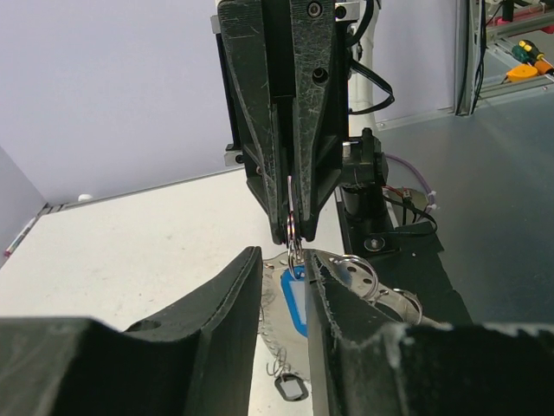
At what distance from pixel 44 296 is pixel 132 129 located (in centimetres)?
39.2

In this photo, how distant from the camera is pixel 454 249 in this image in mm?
510

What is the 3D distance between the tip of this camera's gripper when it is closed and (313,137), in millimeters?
60

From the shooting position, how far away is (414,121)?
0.798 meters

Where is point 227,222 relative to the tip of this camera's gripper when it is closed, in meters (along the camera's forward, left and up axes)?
(0.553, 0.094, -0.008)

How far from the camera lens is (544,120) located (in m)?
0.681

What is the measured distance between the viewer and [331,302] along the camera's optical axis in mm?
88

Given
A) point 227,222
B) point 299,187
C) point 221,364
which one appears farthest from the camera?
point 227,222

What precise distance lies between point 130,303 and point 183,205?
0.799 ft

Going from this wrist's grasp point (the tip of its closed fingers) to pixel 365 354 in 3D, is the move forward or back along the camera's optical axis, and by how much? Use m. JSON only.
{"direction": "back", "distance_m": 0.113}

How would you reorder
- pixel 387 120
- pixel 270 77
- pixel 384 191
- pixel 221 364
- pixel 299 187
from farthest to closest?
1. pixel 387 120
2. pixel 384 191
3. pixel 270 77
4. pixel 299 187
5. pixel 221 364

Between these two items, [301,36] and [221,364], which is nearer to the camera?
[221,364]

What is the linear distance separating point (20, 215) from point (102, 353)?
106.9 cm

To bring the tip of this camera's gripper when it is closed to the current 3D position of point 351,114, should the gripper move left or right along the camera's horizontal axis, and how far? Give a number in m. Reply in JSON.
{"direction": "right", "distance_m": 0.098}

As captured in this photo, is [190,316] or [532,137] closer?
[190,316]

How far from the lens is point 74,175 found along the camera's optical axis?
3.107 feet

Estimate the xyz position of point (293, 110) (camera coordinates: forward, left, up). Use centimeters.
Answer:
(18.2, -0.8, 4.7)

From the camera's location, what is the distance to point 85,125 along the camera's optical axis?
0.862 metres

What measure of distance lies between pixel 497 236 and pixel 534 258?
56mm

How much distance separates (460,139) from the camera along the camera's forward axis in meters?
0.706

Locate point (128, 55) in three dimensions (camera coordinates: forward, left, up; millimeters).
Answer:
(765, 297, 305)

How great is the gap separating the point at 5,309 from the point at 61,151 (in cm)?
38.8

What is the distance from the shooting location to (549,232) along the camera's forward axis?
0.487 meters

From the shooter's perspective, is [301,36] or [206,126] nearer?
[301,36]

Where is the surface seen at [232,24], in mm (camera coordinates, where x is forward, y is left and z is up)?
(186, 22, 90)

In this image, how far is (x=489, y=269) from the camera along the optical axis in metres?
0.469

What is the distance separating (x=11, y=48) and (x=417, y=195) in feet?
2.732
